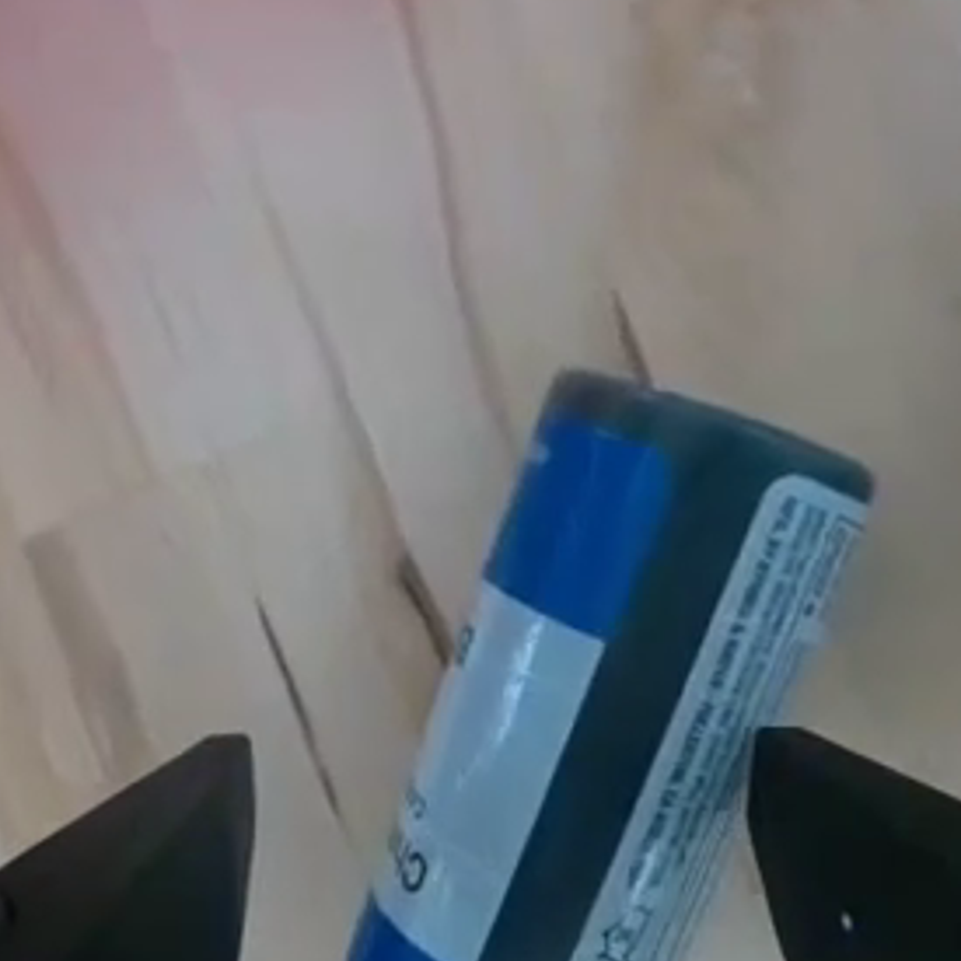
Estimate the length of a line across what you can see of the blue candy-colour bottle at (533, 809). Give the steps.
Real size ≈ 3.1 cm
Opposite edges: (418, 766), (716, 878)
Size in pixels = √((716 - 418)² + (878 - 766)²) = 318 px
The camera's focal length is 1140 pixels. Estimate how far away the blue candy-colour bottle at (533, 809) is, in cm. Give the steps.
Distance from the camera = focal length · real size / size in pixels = 1140 · 3.1 / 318 = 11.1 cm
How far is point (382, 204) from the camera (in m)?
0.15
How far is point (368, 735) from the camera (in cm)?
15.0
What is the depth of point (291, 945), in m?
0.15
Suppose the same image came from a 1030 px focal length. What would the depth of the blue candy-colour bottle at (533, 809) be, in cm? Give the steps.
Distance from the camera = focal length · real size / size in pixels = 1030 · 3.1 / 318 = 10.0 cm
